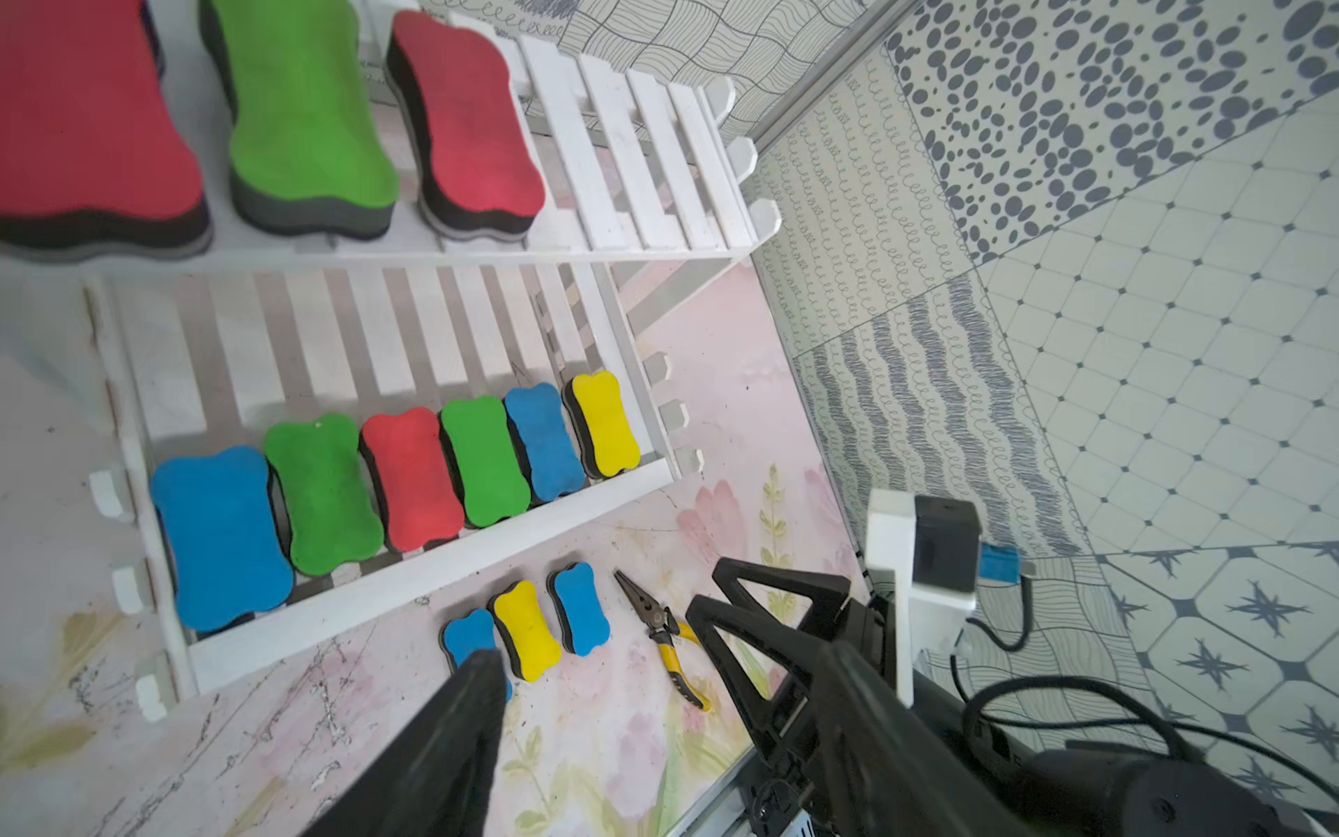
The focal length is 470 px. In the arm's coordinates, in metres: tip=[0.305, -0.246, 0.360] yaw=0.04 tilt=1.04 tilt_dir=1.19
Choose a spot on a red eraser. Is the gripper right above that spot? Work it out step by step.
Red eraser: at (402, 440)
Going straight down, the gripper lands at: (399, 651)
Error right in the picture ≈ -0.041 m
Error up in the picture ≈ 0.099 m
Picture right, in the arm's axes = (cos(yaw), sin(yaw)) = (cos(0.04), sin(0.04)) = (0.999, 0.040)
Picture up, in the arm's axes = (-sin(yaw), cos(yaw)) = (-0.040, 0.999)
Move = error right * picture right + error up * picture up = -0.041 * (0.999, 0.040) + 0.099 * (-0.040, 0.999) = (-0.045, 0.097) m
New position = tip + move = (0.305, -0.246) + (-0.045, 0.097) = (0.260, -0.149) m
Distance to move = sqrt((-0.045)^2 + 0.097^2) = 0.107 m
Lined up (within 0.02 m)? 0.107 >= 0.02, so no
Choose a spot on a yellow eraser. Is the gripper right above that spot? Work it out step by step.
Yellow eraser: at (532, 646)
Going straight down, the gripper lands at: (399, 651)
Error right in the picture ≈ 0.096 m
Error up in the picture ≈ 0.002 m
Picture right, in the arm's axes = (cos(yaw), sin(yaw)) = (cos(0.04), sin(0.04)) = (0.999, 0.040)
Picture up, in the arm's axes = (-sin(yaw), cos(yaw)) = (-0.040, 0.999)
Move = error right * picture right + error up * picture up = 0.096 * (0.999, 0.040) + 0.002 * (-0.040, 0.999) = (0.096, 0.006) m
New position = tip + move = (0.305, -0.246) + (0.096, 0.006) = (0.401, -0.240) m
Distance to move = sqrt(0.096^2 + 0.006^2) = 0.096 m
Lined up (within 0.02 m)? 0.096 >= 0.02, so no
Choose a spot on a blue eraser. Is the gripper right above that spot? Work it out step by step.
Blue eraser: at (211, 492)
Going straight down, the gripper lands at: (399, 651)
Error right in the picture ≈ -0.109 m
Error up in the picture ≈ 0.061 m
Picture right, in the arm's axes = (cos(yaw), sin(yaw)) = (cos(0.04), sin(0.04)) = (0.999, 0.040)
Picture up, in the arm's axes = (-sin(yaw), cos(yaw)) = (-0.040, 0.999)
Move = error right * picture right + error up * picture up = -0.109 * (0.999, 0.040) + 0.061 * (-0.040, 0.999) = (-0.111, 0.057) m
New position = tip + move = (0.305, -0.246) + (-0.111, 0.057) = (0.194, -0.189) m
Distance to move = sqrt((-0.111)^2 + 0.057^2) = 0.125 m
Lined up (within 0.02 m)? 0.125 >= 0.02, so no
